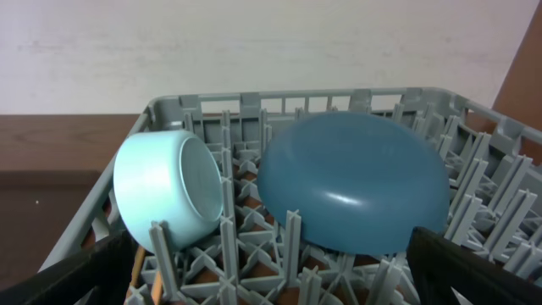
1. If the light-blue cup seen at (x=166, y=174) were pushed a little toward the right edge of the frame, would it get farther from the centre?
Options: no | yes
no
2. If I pad the canvas so the light-blue cup seen at (x=166, y=174) ends up centred, which side needs the extra padding, right or left?
Options: left | right
left
